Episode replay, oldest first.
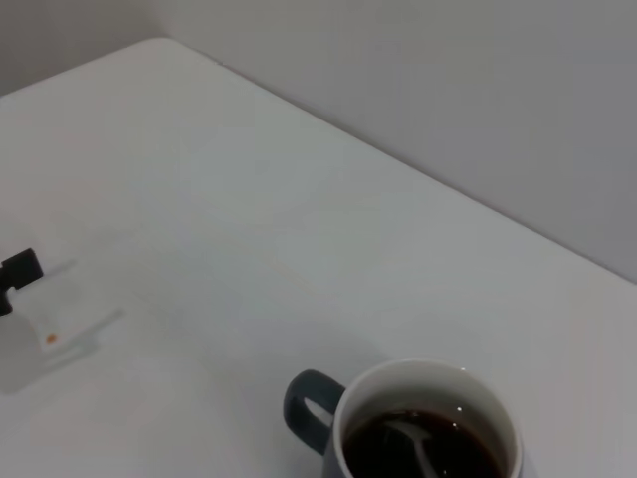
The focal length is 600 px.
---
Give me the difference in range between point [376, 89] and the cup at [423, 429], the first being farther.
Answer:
21 cm
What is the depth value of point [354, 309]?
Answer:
41 cm
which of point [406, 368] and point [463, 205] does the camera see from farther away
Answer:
point [463, 205]
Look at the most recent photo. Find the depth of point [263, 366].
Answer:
38 cm
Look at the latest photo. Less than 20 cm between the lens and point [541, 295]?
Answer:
no
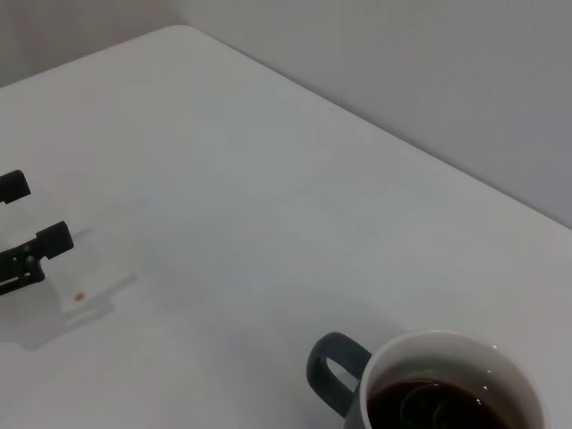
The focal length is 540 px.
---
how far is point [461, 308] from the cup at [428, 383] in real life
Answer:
12 cm
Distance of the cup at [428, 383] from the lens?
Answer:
26 cm
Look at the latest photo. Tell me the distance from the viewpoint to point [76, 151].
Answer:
50 cm
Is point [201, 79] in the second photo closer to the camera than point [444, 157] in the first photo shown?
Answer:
no
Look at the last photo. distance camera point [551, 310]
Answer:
37 cm
